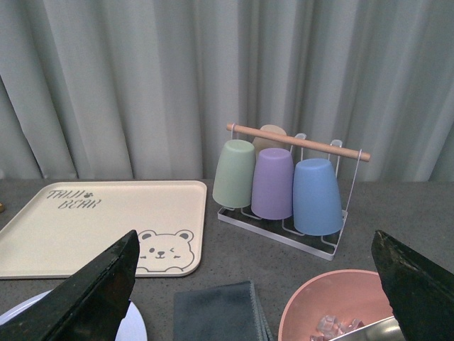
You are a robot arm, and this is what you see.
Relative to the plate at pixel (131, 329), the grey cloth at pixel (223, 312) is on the right in the image.
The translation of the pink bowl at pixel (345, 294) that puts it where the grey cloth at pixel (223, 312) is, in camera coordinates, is 5.9 in left, 1.6 in down and 1.6 in forward.
